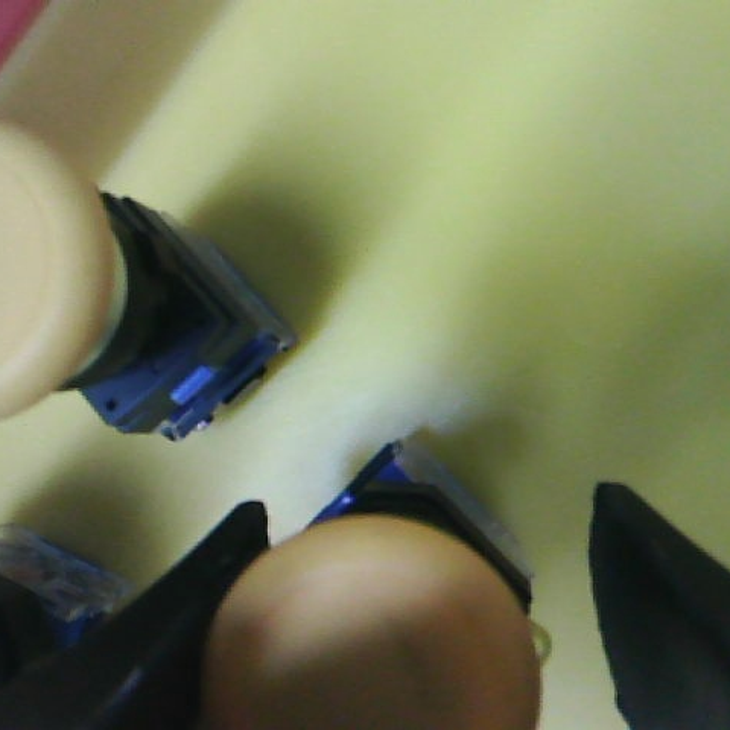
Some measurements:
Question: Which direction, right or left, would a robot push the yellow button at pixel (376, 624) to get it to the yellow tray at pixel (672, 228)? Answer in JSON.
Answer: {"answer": "right"}

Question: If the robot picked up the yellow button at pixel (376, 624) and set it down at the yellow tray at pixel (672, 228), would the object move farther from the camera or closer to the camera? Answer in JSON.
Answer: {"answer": "farther"}

